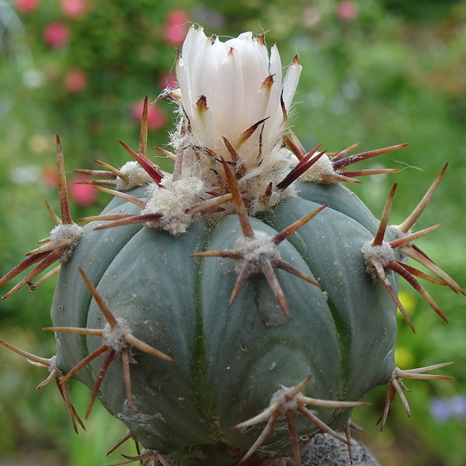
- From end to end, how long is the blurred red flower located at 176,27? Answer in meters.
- roughly 0.05 metres
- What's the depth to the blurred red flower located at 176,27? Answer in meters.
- roughly 1.22 metres
